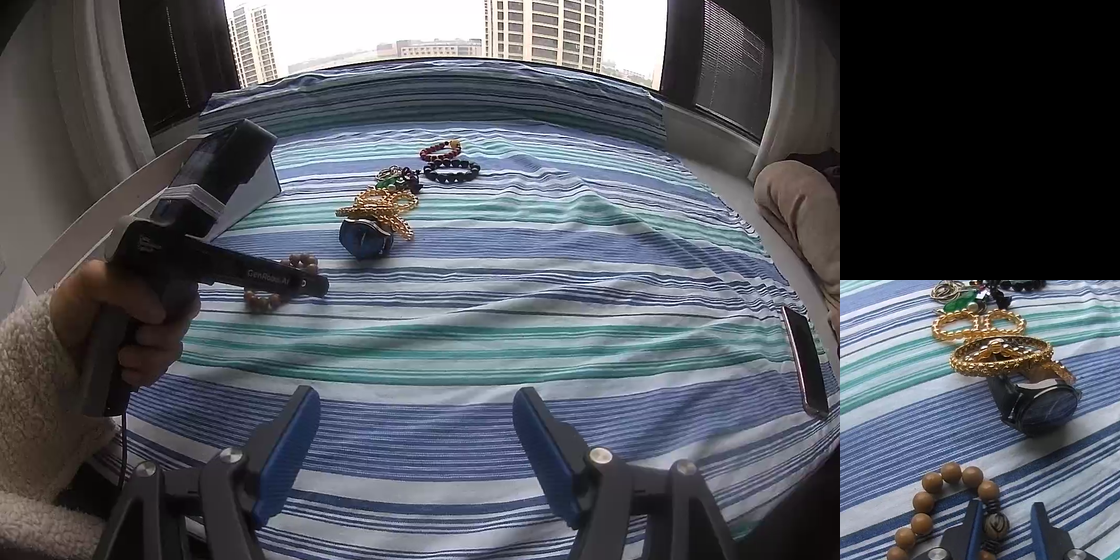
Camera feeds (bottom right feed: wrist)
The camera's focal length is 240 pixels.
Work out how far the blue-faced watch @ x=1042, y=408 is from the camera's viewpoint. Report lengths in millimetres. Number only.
126
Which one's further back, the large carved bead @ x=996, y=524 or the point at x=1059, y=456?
point at x=1059, y=456
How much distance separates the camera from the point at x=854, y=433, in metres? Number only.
0.145
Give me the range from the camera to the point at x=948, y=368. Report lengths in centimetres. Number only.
17.3
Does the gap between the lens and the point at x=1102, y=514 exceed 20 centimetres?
No
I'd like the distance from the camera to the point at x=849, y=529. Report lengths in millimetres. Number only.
113
